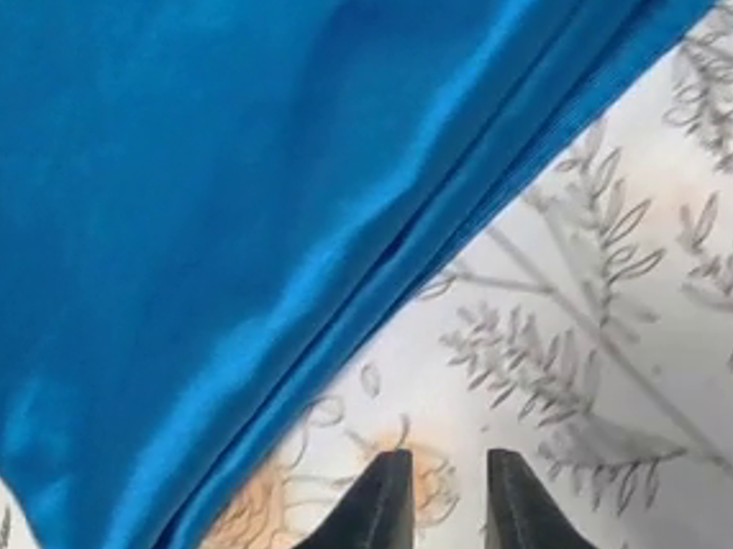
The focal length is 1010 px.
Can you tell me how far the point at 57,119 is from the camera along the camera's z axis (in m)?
0.24

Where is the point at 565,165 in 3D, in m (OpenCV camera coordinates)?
(0.033, -0.018, 0.168)

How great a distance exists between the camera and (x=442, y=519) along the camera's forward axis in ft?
0.63

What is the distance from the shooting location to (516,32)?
15.3 centimetres

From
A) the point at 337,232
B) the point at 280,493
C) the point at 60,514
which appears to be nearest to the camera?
the point at 337,232

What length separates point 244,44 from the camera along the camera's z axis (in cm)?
19.8

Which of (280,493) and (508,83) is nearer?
(508,83)

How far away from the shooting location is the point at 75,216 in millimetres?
237

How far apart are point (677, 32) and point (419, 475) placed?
9.4cm

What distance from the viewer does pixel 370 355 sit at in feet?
0.65

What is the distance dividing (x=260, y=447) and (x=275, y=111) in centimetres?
6.9

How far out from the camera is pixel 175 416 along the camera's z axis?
21.2 cm

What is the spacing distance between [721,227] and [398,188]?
0.05m

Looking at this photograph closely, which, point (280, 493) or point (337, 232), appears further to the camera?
point (280, 493)

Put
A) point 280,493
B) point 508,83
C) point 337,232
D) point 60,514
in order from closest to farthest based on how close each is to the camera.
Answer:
point 508,83 < point 337,232 < point 280,493 < point 60,514

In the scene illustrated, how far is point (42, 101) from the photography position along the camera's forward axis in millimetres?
241

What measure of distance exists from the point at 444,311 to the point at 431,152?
3.4 centimetres

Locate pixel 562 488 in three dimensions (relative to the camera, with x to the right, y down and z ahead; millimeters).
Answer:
(35, 38, 175)

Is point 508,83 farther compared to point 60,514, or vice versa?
point 60,514

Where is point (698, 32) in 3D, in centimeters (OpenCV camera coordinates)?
(5.1, -3.7, 15.2)

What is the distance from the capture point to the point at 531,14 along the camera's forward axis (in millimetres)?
151

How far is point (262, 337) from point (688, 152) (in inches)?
3.37
